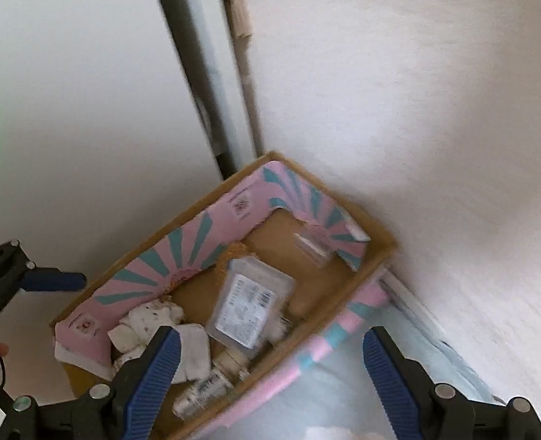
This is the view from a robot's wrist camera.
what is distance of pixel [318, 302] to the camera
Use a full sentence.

Pixel [318, 302] sits 30.3 centimeters from the camera.

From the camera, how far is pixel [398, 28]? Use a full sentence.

The distance from the camera to pixel [398, 28] is 13.1 centimeters.

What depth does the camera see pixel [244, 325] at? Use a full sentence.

The distance from the camera to pixel [244, 325] is 26.1 centimeters.

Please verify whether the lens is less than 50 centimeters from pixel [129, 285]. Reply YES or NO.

YES

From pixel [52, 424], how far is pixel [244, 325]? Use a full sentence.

The real-world distance between pixel [52, 424] and pixel [244, 325] is approximately 22.0 centimeters.

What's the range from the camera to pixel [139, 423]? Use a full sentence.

The distance from the camera to pixel [139, 423] comes out to 6.1 centimeters.

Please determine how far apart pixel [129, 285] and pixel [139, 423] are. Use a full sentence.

Going straight from pixel [129, 285] to pixel [139, 423] covers 25.0 centimeters.

